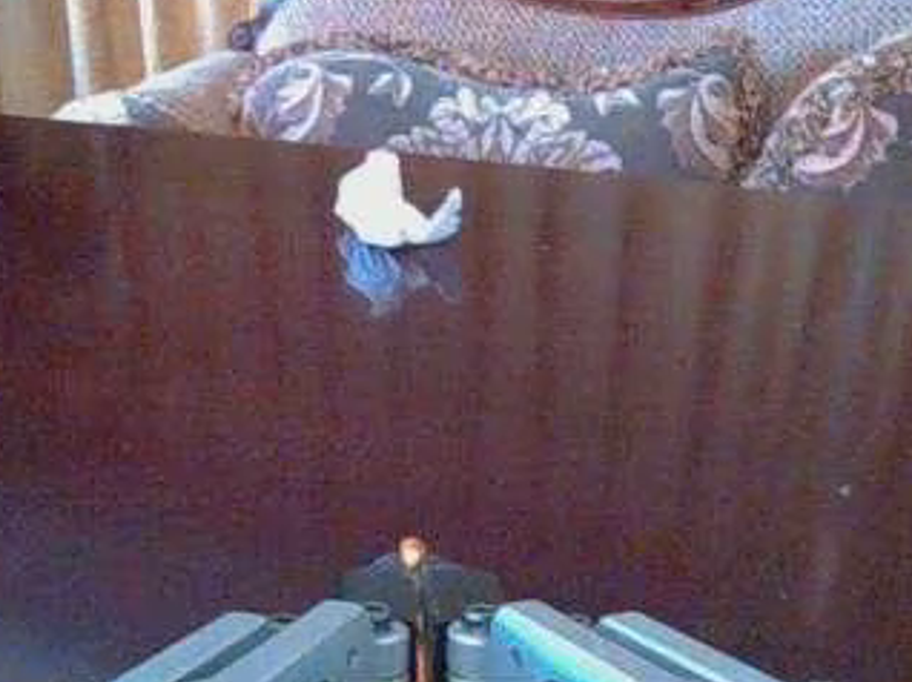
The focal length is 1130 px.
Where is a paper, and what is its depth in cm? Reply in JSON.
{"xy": [374, 207], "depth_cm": 43.6}
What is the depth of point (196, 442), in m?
0.314
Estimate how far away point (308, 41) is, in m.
1.582
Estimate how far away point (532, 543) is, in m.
0.267
